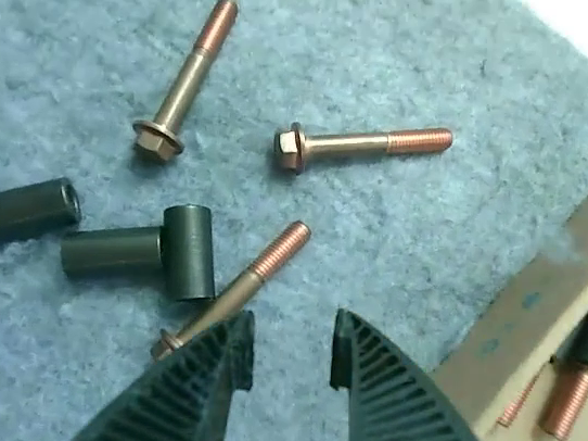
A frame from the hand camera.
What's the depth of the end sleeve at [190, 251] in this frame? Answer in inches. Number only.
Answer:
7.0
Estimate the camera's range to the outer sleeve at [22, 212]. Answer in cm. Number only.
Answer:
17.4
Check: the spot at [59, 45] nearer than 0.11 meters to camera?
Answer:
no
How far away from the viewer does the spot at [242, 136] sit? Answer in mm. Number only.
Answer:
205
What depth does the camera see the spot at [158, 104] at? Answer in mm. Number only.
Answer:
202
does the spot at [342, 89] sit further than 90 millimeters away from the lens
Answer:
yes
